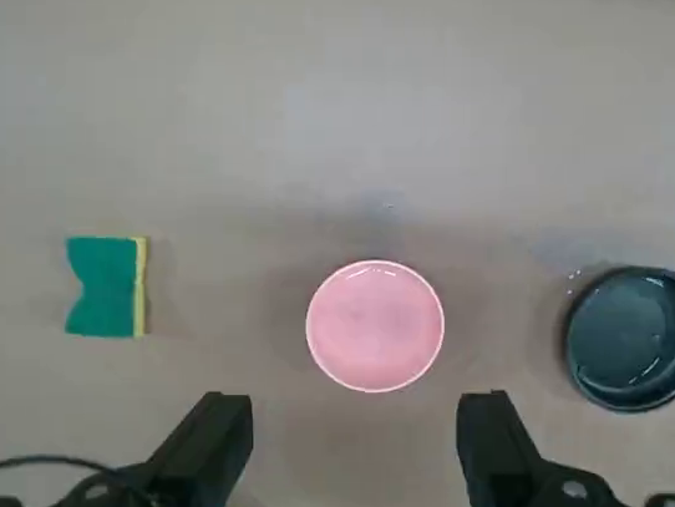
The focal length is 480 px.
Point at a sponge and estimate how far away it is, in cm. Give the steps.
Position in the image: (106, 285)
Endpoints: (105, 336), (107, 237)
Size in the image = √((107 - 105)² + (336 - 237)²) = 99 px
Real size ≈ 10.6 cm
Depth = focal length · real size / size in the image = 480 · 10.6 / 99 = 51.4 cm
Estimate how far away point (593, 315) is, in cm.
52.9
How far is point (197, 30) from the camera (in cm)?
46.4
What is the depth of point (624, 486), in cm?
57.1
